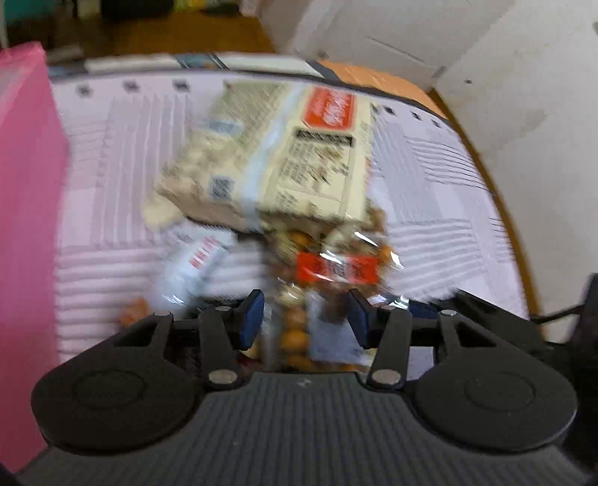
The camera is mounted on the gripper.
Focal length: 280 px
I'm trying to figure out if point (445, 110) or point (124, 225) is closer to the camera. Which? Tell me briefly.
Should be point (124, 225).

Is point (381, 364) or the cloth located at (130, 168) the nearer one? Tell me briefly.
Point (381, 364) is in front.

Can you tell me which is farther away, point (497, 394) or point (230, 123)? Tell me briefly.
point (230, 123)

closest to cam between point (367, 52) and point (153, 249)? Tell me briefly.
It's point (153, 249).

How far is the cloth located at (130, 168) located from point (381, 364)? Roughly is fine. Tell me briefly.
It comes to 21 cm.

